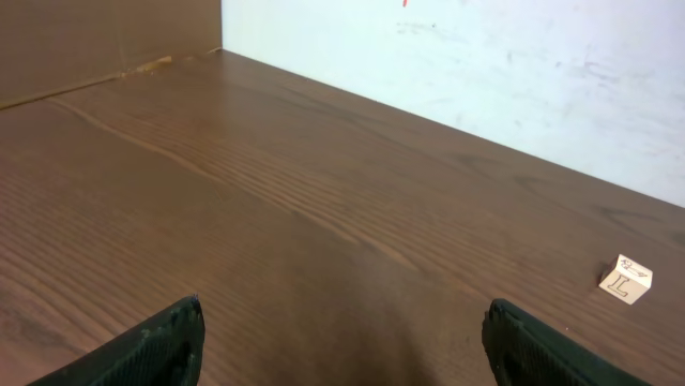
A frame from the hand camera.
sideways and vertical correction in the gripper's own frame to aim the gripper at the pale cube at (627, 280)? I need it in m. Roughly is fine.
right: 0.27; down: 0.14
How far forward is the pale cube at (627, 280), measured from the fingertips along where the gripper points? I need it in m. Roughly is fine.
0.19
